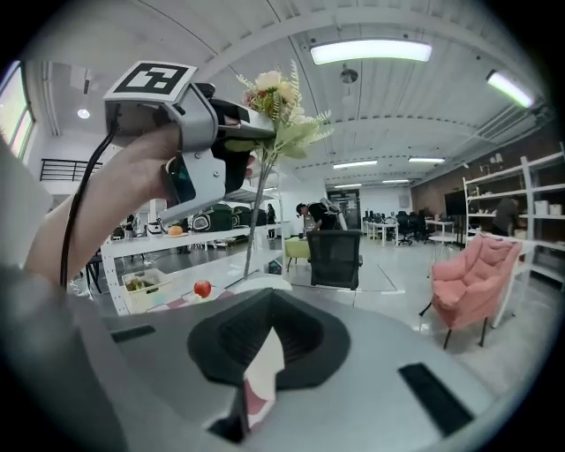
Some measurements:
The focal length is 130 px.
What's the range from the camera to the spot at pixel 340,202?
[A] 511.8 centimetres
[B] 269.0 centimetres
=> [A]
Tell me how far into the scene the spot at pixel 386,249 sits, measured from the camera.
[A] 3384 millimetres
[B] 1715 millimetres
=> [A]
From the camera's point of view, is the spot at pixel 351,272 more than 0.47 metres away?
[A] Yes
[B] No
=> [A]
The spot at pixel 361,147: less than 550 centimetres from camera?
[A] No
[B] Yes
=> [B]
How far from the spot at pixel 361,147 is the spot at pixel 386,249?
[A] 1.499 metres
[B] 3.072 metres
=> [B]
